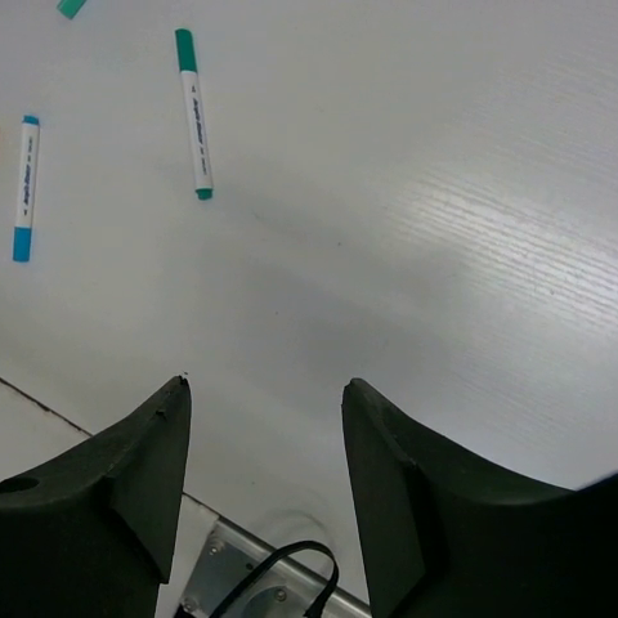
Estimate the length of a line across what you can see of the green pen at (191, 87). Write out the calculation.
True size ≈ 12.4 cm
Endpoints: (183, 28), (206, 198)
Size in the image = √((206 - 183)² + (198 - 28)²) = 172 px
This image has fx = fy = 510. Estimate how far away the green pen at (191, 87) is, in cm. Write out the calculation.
Depth = focal length × true size / size in the image = 510 × 12.4 / 172 = 36.8 cm
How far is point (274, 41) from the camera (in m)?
0.352
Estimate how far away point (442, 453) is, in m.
0.089
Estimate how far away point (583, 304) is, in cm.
31.3
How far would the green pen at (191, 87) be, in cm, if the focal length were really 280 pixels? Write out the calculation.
Depth = focal length × true size / size in the image = 280 × 12.4 / 172 = 20.2 cm
